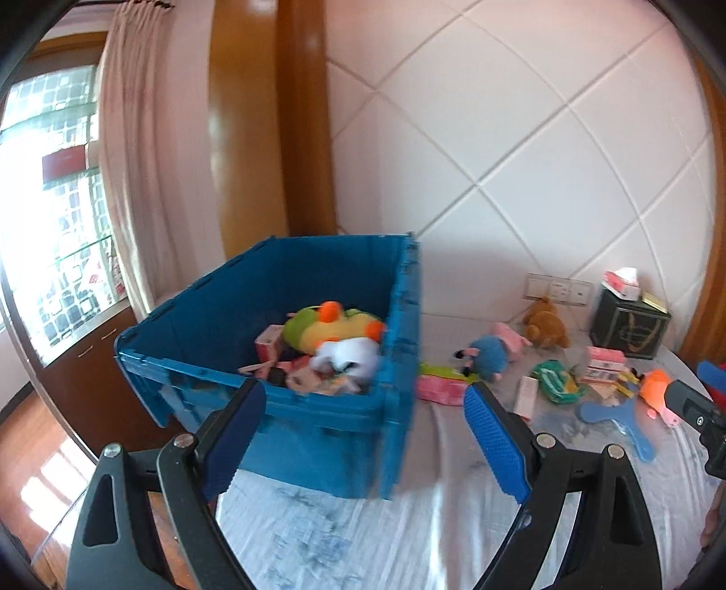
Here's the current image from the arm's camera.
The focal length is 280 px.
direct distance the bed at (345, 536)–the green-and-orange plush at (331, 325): 36.4 cm
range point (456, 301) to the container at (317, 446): 72.3 cm
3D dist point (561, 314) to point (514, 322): 17.4 cm
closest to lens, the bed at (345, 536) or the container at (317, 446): The container
